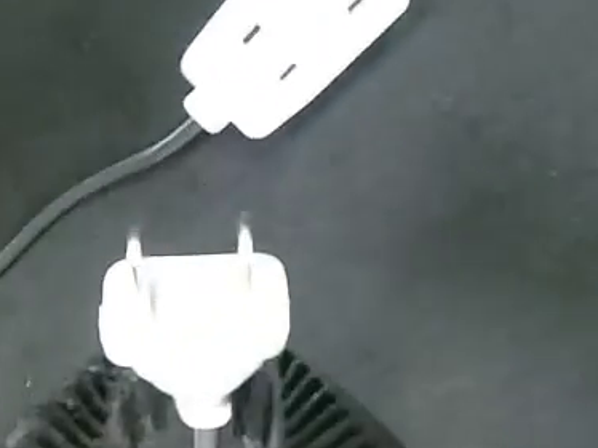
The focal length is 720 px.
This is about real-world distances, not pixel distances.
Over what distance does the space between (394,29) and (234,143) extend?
5.1 centimetres

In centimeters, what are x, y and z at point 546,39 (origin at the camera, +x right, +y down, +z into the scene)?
(6.3, -4.7, 19.4)

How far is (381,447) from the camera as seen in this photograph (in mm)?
101

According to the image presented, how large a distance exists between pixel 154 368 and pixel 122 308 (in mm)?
11

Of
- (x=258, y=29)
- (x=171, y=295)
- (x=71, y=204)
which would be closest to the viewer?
(x=171, y=295)

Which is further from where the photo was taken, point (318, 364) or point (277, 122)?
point (318, 364)

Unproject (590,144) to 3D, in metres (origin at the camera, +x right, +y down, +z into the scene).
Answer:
(0.079, -0.021, 0.206)

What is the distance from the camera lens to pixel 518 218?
0.21 meters

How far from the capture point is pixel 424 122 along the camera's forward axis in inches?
7.94

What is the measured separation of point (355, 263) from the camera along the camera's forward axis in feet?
0.72

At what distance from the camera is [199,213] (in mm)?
210

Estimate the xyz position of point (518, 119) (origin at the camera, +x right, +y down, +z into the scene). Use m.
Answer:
(0.059, -0.028, 0.202)

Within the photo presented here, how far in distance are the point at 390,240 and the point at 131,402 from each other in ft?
0.39

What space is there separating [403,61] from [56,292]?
0.12 m

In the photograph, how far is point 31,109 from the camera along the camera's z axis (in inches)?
7.68

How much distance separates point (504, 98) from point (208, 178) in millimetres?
82

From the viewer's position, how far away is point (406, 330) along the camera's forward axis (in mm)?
229

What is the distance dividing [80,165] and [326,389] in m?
0.12

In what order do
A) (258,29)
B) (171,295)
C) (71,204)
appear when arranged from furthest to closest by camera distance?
1. (71,204)
2. (258,29)
3. (171,295)

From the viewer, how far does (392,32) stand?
0.630 ft

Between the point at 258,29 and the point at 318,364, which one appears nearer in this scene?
the point at 258,29

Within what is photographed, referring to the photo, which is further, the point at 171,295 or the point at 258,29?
the point at 258,29

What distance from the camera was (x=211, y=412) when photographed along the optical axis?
0.405 feet
